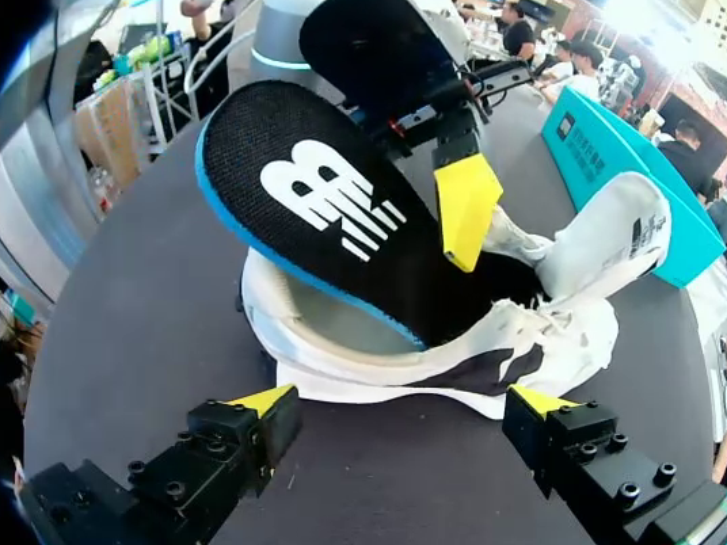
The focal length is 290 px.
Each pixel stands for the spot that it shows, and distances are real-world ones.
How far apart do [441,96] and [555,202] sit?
1.086 ft

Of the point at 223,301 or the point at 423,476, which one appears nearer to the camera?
the point at 423,476

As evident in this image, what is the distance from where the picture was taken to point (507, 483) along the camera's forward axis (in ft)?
0.483

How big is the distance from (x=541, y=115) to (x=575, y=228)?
2.390 ft

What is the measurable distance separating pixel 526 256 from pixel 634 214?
0.066 meters

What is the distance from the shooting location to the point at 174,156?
32.9cm

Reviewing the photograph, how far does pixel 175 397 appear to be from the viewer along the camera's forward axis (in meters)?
0.167

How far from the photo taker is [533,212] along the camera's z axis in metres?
0.320

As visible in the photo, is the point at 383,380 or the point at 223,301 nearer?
the point at 383,380

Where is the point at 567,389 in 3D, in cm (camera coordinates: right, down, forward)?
(15.0, 8.8, 16.0)

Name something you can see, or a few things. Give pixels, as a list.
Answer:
- black insole [316,217]

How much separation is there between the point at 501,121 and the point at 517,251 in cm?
50.5

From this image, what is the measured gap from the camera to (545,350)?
0.474ft

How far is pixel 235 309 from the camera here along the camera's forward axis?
21.3 centimetres

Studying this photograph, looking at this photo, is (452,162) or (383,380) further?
(383,380)

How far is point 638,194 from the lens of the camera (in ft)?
0.270

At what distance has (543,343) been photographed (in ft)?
0.462

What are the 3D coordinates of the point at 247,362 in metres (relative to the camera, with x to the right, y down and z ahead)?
(-0.087, 0.064, 0.191)
